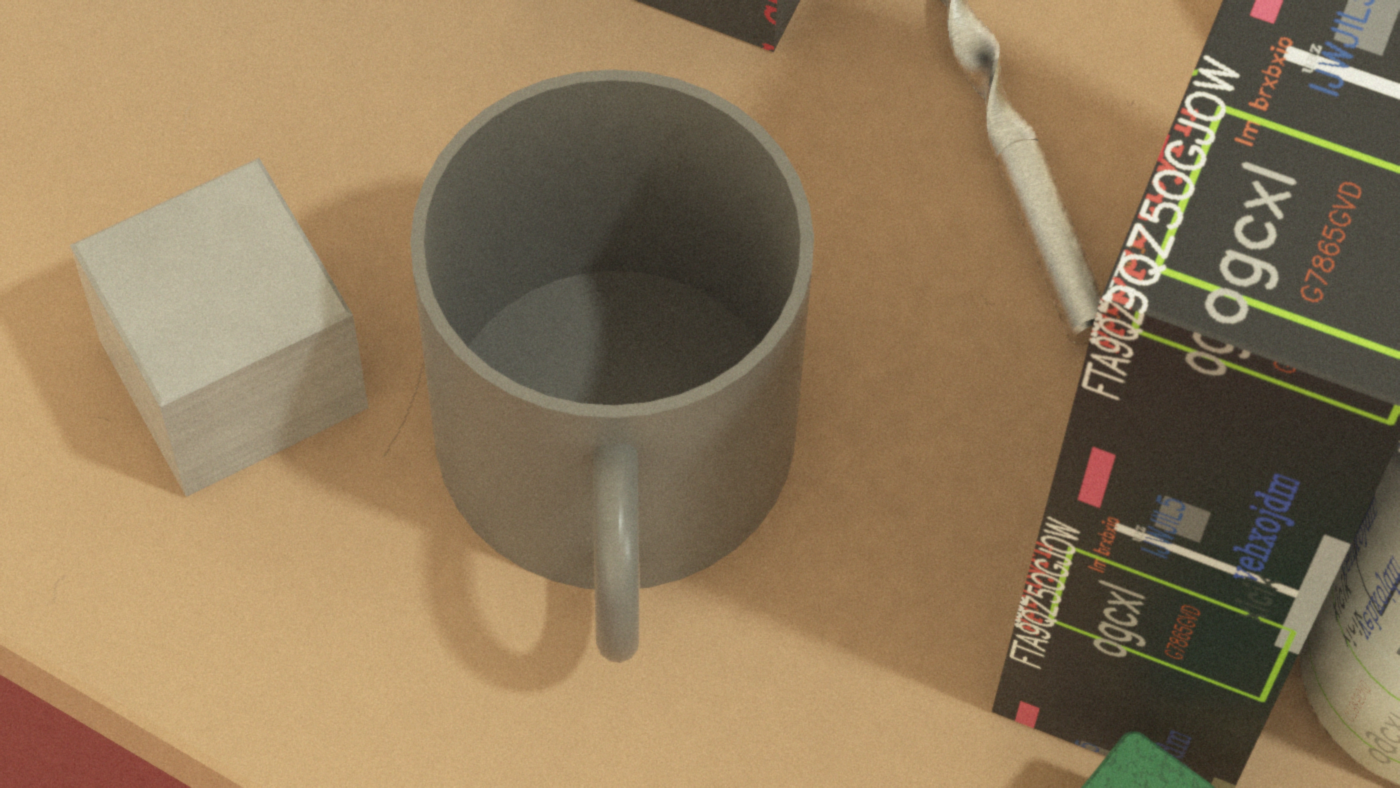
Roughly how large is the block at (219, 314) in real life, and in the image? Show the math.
Actual size ≈ 6.9 cm
Edge pixels: (164, 201), (285, 448)
Size in pixels = √((285 − 164)² + (448 − 201)²) = 275 px
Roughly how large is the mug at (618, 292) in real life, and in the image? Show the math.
Actual size ≈ 12.7 cm
Edge pixels: (590, 71), (655, 585)
Size in pixels = √((655 − 590)² + (585 − 71)²) = 518 px
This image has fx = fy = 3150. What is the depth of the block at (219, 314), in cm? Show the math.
Depth = focal length × actual size ÷ size in pixels = 3150 × 6.9 ÷ 275 = 79.0 cm
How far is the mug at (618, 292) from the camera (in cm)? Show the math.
Depth = focal length × actual size ÷ size in pixels = 3150 × 12.7 ÷ 518 = 77.2 cm
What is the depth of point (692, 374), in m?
0.79
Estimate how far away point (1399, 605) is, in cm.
67.9
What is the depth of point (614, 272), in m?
0.80
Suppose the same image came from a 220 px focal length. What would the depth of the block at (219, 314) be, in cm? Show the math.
Depth = focal length × actual size ÷ size in pixels = 220 × 6.9 ÷ 275 = 5.5 cm
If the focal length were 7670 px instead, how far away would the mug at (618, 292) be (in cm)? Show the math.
Depth = focal length × actual size ÷ size in pixels = 7670 × 12.7 ÷ 518 = 188.0 cm
